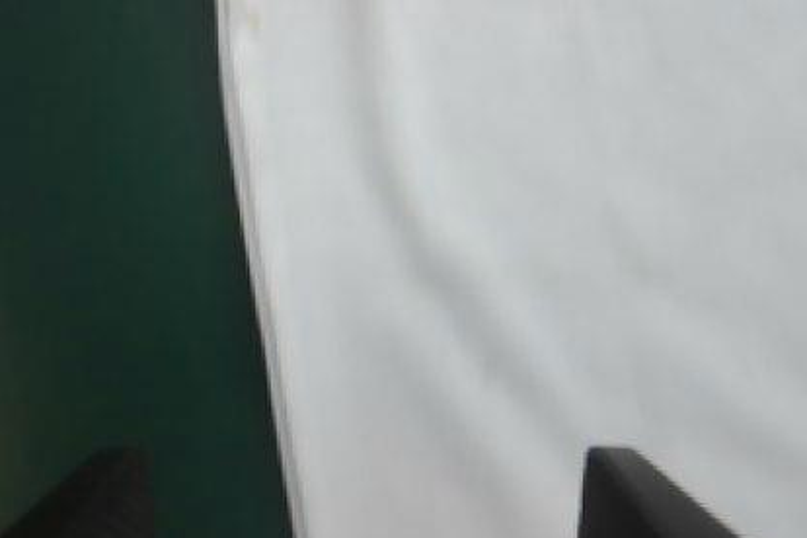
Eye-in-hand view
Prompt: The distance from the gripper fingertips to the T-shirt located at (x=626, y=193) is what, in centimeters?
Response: 13.8

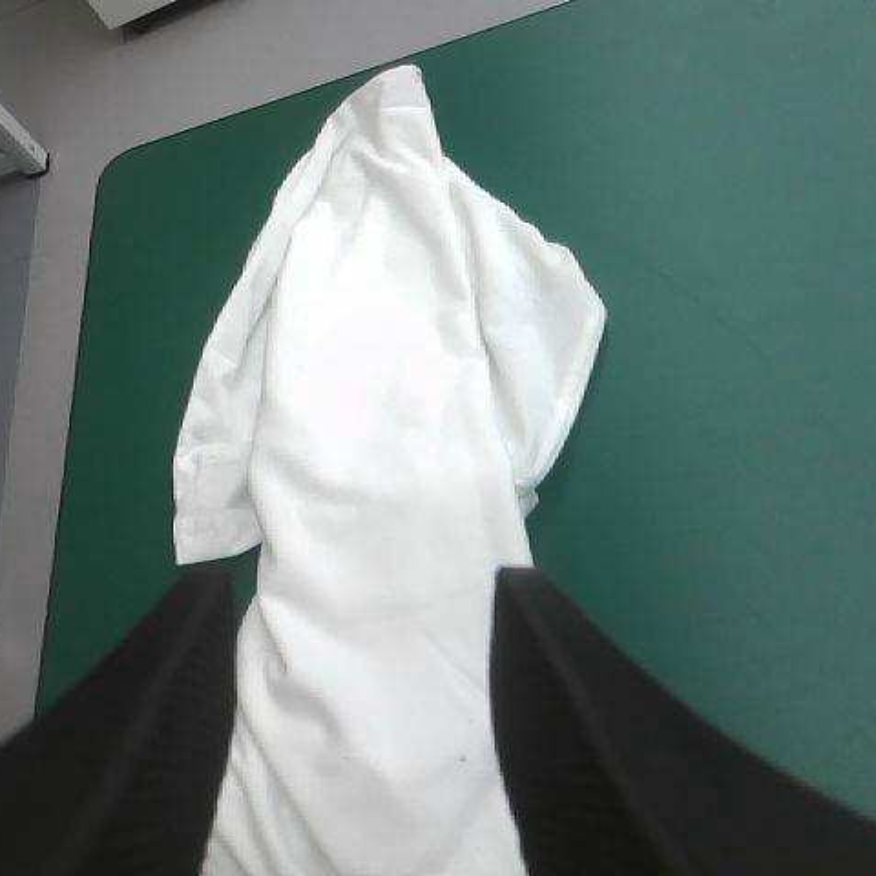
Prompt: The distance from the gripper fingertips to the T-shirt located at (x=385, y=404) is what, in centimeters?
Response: 37.3

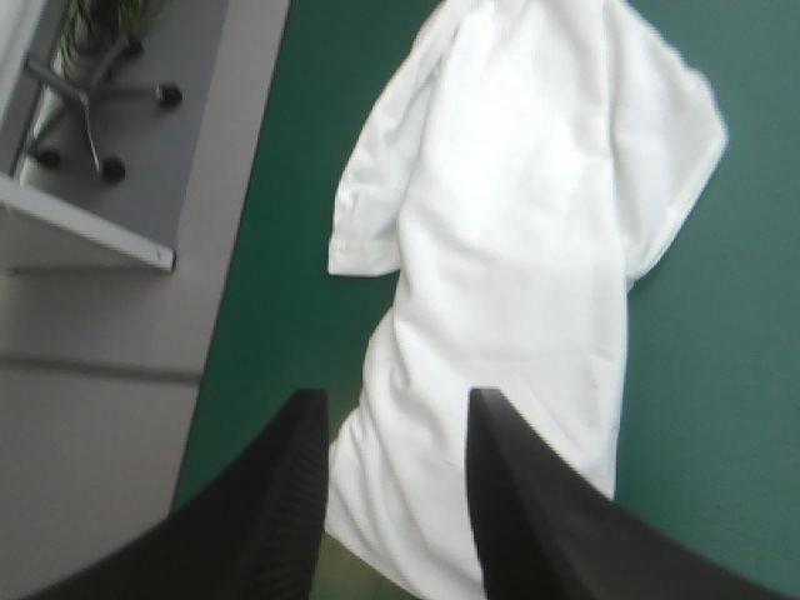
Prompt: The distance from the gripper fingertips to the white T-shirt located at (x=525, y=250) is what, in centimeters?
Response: 27.3

